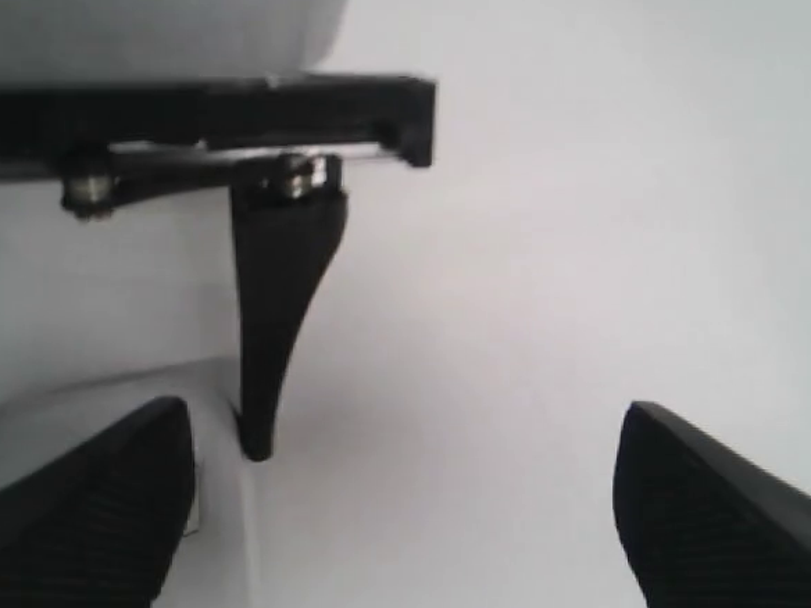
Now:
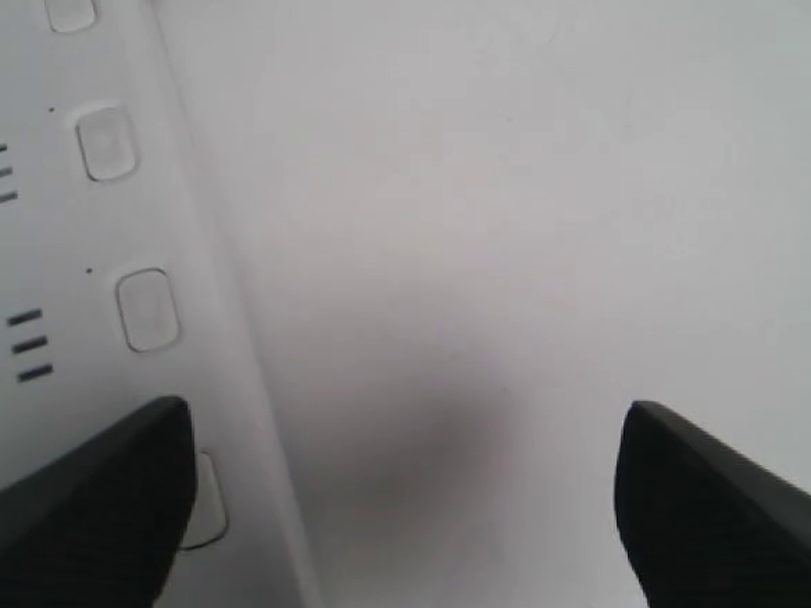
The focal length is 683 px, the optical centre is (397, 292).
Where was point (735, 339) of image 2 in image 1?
out of view
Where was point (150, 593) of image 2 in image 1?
on the gripper
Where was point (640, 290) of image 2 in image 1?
out of view
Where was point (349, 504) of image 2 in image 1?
out of view
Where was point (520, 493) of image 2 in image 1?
out of view
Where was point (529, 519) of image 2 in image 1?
out of view
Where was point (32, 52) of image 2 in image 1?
hidden
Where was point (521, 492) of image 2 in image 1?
out of view
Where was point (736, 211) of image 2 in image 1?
out of view
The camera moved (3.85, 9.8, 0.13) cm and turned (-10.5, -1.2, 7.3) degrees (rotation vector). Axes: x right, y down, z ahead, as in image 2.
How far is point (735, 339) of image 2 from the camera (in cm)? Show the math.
In image 1: out of view, so can't triangulate
Estimated depth ≈ 17.7 cm
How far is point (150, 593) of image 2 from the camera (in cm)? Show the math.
In image 1: it moves with the camera, so can't triangulate
Estimated depth ≈ 10.5 cm
